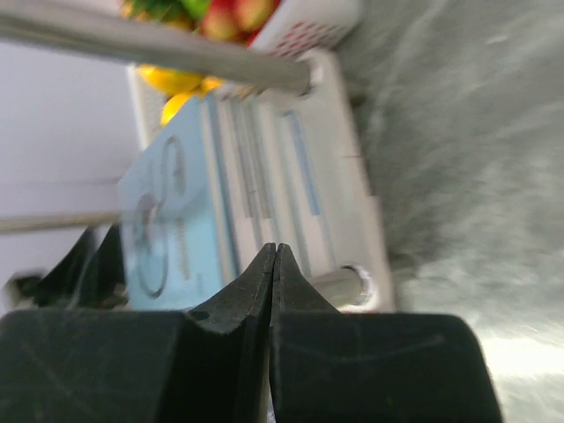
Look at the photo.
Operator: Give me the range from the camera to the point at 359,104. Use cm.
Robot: approx. 30.6 centimeters
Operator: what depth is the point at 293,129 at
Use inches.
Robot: approx. 10.9 inches
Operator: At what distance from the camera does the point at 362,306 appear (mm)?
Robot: approx. 241 millimeters
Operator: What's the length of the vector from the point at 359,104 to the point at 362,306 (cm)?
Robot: approx. 17.4 centimeters
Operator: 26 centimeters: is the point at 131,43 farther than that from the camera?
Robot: no
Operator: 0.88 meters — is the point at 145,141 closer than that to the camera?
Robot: yes
